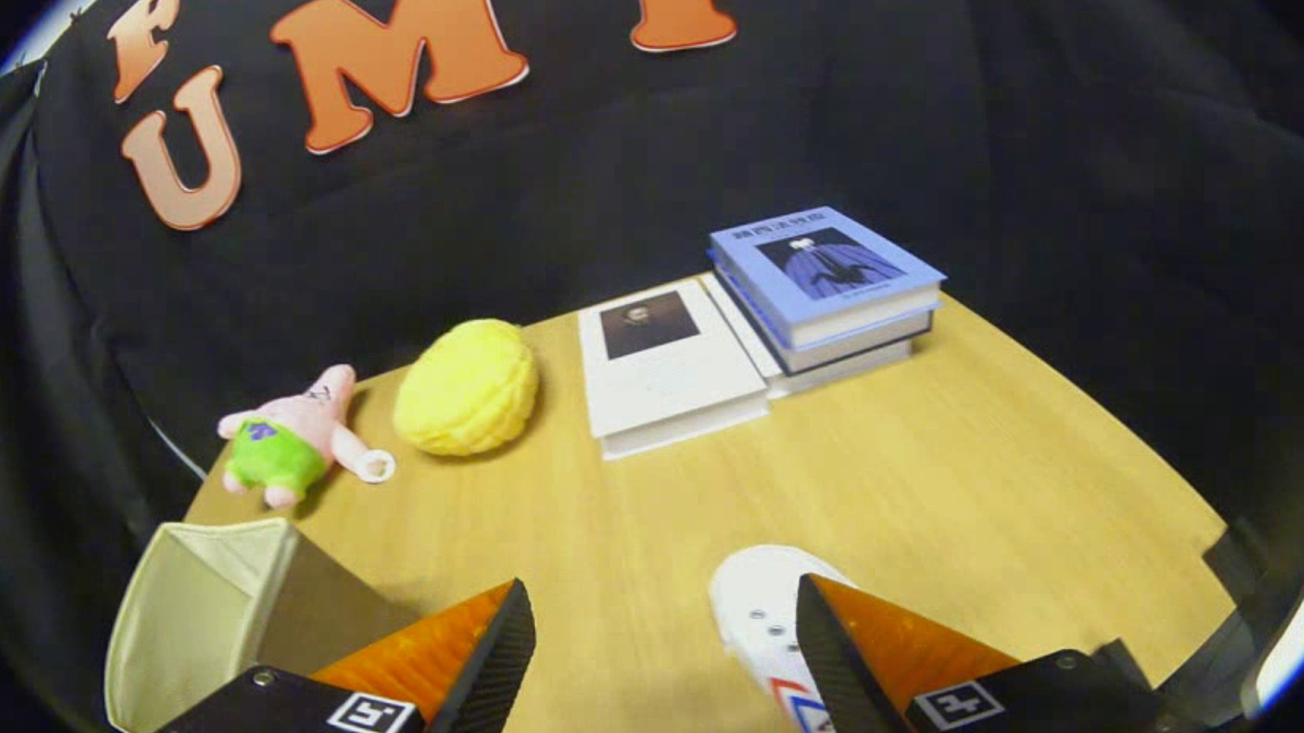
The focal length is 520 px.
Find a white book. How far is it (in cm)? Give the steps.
Location: (671, 379)
Opposite edges: (586, 387), (740, 343)
Span in pixels = sqrt((740 - 586)**2 + (387 - 343)**2) = 160 px
Physical span ~ 15.7 cm
Distance from the camera = focal length * physical span / span in pixels = 520 * 15.7 / 160 = 51.0 cm
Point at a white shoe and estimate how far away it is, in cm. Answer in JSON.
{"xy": [755, 580], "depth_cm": 27.9}
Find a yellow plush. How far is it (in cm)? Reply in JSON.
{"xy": [467, 390], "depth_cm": 45.6}
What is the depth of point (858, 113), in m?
0.682
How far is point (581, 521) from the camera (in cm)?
39.8
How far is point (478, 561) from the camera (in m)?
0.382
